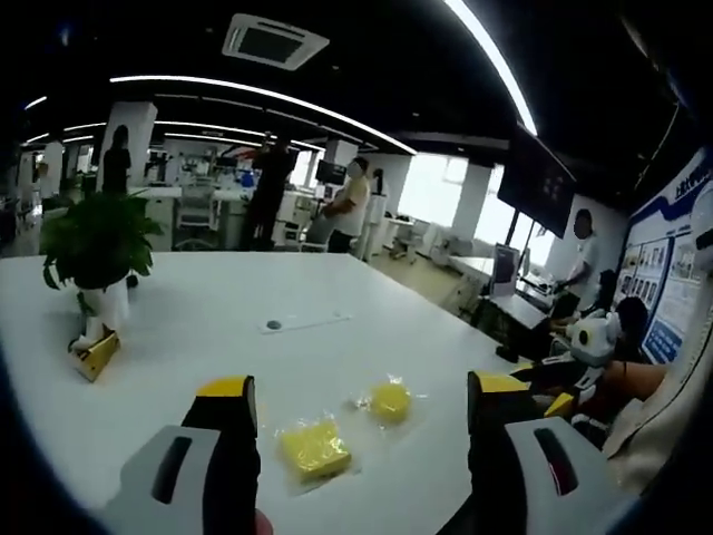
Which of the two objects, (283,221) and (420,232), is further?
(283,221)

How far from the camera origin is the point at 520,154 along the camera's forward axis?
2.282ft

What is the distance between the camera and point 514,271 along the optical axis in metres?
1.04

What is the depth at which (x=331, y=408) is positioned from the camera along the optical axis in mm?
392

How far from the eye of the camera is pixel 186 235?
2.58 m

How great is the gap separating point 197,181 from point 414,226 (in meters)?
5.14

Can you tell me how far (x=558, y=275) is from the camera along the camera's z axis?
131.82 inches

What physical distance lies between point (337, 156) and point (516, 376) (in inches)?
270.76

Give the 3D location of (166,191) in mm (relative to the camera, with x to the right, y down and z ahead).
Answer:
(-2639, -1036, 2258)

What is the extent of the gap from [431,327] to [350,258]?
717 millimetres

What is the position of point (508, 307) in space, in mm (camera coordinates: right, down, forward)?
(646, 173, 880)

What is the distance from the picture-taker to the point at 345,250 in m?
2.56

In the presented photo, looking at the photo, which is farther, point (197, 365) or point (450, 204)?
point (450, 204)

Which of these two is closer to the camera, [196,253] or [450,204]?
[196,253]

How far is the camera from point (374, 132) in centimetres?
454.4

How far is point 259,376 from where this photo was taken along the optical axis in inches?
16.36

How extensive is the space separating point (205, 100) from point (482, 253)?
22.594 ft

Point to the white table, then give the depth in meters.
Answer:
(201, 323), 0.493 meters

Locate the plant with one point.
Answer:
(98, 240)
